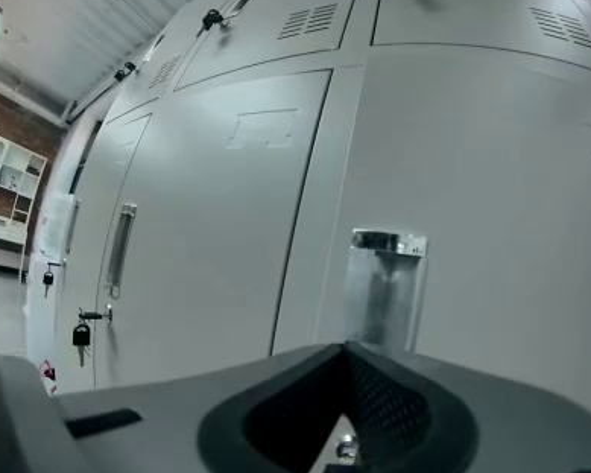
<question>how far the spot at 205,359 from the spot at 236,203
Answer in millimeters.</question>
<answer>124</answer>
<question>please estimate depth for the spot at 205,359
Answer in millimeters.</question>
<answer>168</answer>
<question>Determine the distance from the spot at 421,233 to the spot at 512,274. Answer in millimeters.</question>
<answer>58</answer>
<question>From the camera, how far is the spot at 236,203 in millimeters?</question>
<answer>184</answer>
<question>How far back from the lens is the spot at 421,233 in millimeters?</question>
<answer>119</answer>
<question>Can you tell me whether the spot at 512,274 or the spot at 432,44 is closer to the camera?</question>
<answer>spot at 512,274</answer>
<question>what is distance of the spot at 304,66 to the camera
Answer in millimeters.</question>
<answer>191</answer>
